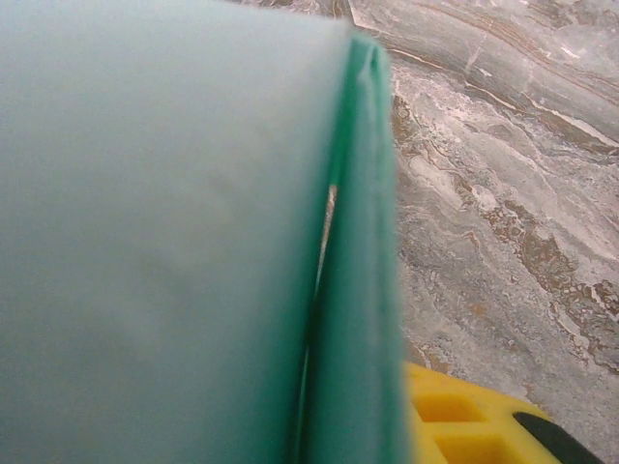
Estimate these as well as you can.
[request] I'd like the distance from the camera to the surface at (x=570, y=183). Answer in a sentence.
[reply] The camera is 23.1 centimeters from the surface at (x=570, y=183).
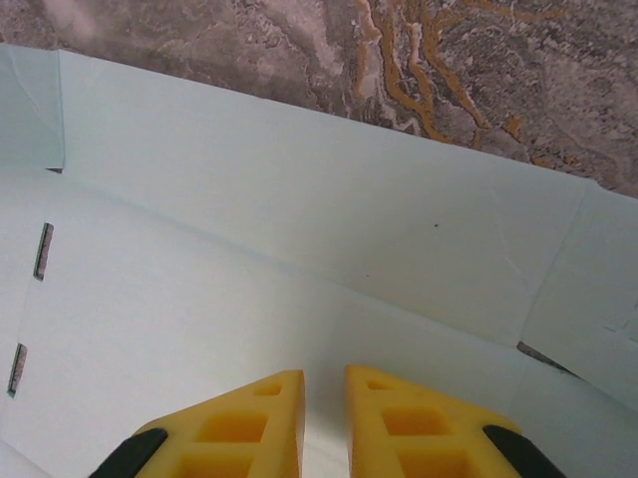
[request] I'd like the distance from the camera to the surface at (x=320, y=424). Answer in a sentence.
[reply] The camera is 10.2 centimeters from the surface at (x=320, y=424).
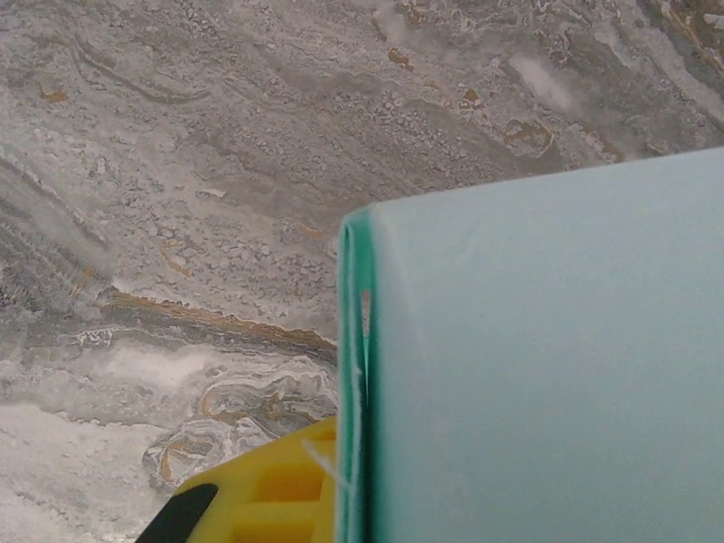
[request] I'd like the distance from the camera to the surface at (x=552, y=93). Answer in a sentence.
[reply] The camera is 19.3 centimeters from the surface at (x=552, y=93).
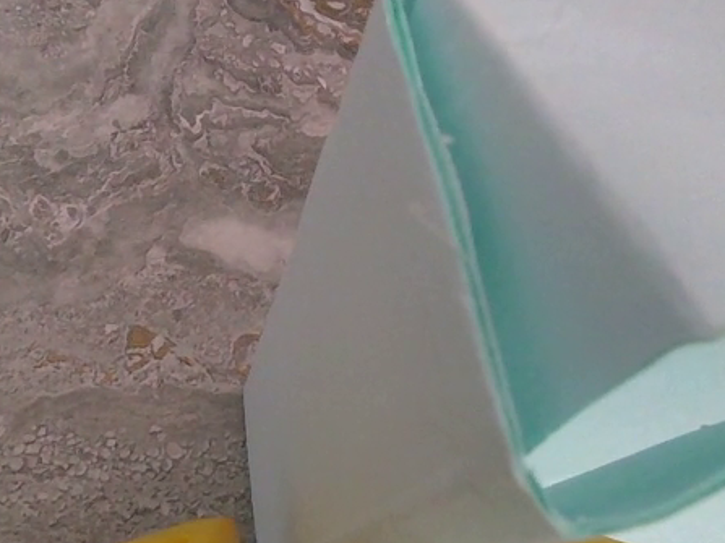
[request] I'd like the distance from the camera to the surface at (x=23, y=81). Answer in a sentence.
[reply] The camera is 14.6 centimeters from the surface at (x=23, y=81).
